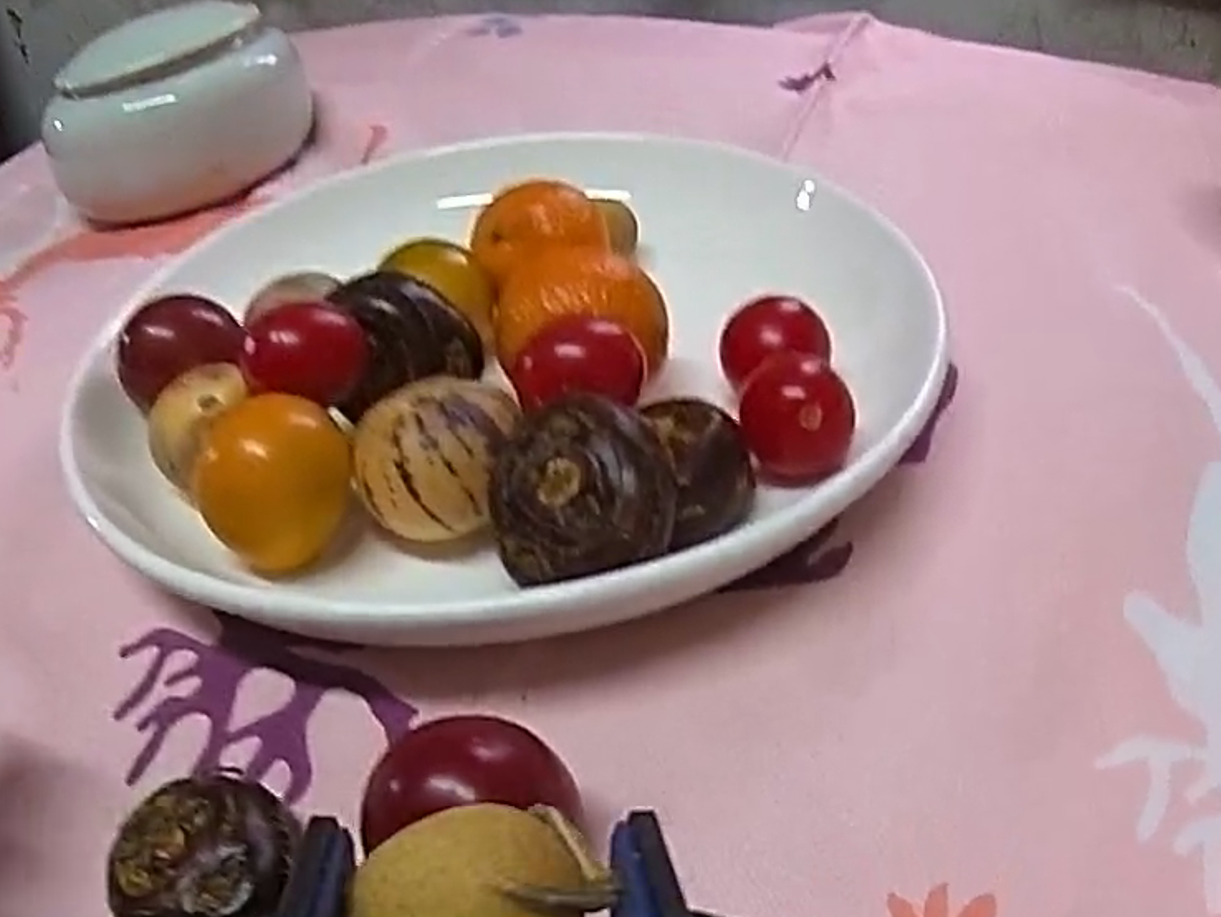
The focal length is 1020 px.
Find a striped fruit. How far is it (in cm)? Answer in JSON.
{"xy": [432, 437], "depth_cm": 22.5}
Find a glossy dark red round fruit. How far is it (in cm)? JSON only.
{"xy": [469, 760], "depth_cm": 17.2}
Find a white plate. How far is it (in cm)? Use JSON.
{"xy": [735, 229], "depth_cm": 32.9}
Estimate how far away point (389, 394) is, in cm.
26.5
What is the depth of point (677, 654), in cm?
22.3
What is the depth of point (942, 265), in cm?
31.7
